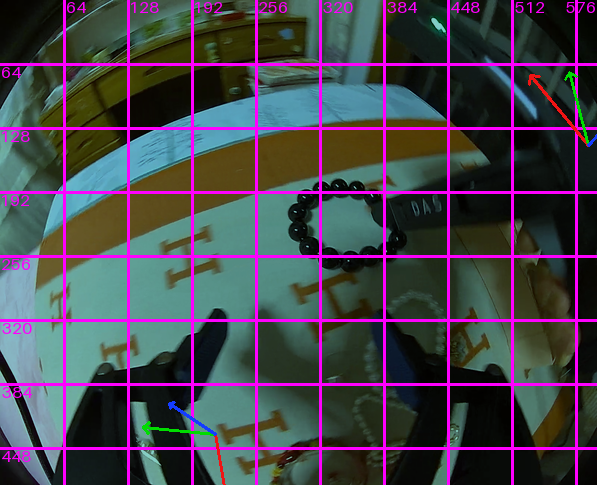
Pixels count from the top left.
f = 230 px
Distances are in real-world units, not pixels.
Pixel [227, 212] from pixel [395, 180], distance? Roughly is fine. 16 cm
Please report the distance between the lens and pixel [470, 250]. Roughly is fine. 18 cm
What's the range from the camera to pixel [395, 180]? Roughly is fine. 21 cm
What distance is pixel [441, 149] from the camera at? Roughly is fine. 24 cm
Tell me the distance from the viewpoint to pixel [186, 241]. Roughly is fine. 17 cm
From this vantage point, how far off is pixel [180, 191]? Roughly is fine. 19 cm
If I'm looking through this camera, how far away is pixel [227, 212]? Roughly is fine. 18 cm
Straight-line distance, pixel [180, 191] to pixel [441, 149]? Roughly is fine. 32 cm
